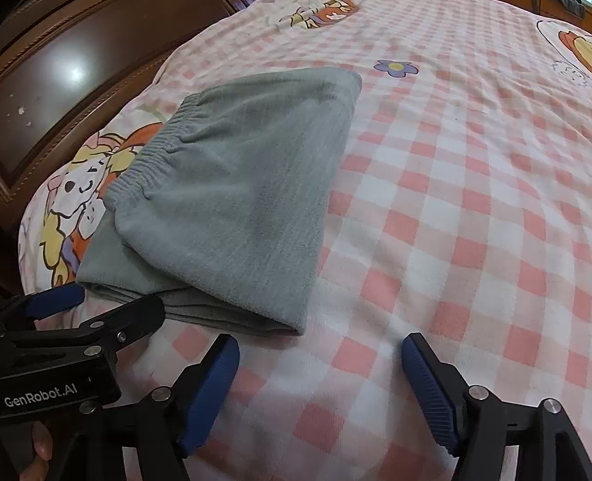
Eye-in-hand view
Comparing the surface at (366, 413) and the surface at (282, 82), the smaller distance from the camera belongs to the surface at (366, 413).
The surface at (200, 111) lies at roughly 18.6 centimeters from the camera.
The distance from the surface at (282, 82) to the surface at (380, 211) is 11.3 centimeters.
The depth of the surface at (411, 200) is 13.6 centimeters.
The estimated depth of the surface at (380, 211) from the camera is 13.5 centimeters.
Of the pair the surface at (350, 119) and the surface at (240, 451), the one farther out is the surface at (350, 119).
